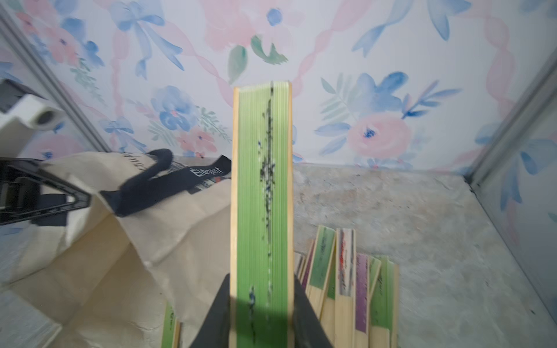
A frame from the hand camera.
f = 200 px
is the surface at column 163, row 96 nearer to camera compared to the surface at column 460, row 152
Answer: no
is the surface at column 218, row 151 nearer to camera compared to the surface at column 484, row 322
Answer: no
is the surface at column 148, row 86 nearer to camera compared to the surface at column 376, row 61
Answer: no
